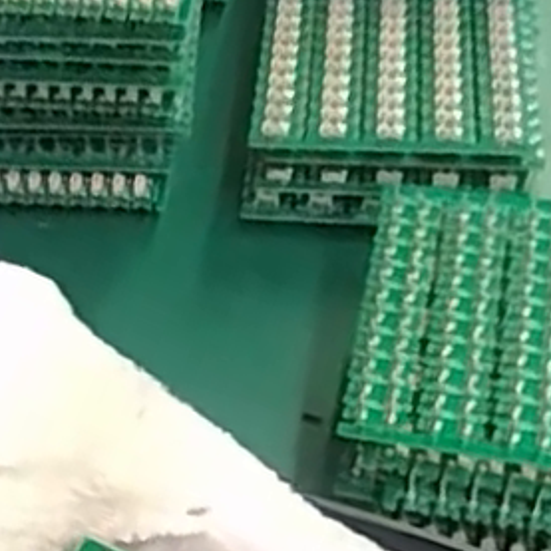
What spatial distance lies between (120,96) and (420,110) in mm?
97

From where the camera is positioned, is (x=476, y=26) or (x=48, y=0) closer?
(x=48, y=0)

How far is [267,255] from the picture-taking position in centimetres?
41.1

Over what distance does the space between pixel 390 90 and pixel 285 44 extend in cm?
4.1

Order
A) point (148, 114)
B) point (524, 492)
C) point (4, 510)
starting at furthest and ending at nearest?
point (148, 114) > point (524, 492) > point (4, 510)

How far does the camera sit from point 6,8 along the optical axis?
357 millimetres

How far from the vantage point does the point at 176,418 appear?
215 millimetres

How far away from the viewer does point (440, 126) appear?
1.262 ft

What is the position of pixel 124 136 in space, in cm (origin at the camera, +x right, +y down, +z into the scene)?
(-5.1, -4.7, 40.3)

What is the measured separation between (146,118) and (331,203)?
0.222ft

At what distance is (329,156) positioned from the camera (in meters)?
0.389

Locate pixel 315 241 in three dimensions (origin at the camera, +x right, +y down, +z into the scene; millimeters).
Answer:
(13, -12, 408)

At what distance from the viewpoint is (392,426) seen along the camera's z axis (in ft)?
0.980

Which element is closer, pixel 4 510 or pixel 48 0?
pixel 4 510

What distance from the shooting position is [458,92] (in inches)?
15.53

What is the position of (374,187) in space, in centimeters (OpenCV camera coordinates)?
(3.2, -2.9, 39.6)

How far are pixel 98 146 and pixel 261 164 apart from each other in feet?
0.185

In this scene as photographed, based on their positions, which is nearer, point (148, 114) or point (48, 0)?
point (48, 0)

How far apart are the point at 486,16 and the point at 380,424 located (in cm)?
17.7

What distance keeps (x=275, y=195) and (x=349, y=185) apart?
0.025m

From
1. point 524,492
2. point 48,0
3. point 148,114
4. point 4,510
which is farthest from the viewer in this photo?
point 148,114

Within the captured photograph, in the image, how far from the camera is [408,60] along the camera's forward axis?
1.331 feet

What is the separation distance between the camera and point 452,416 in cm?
29.8
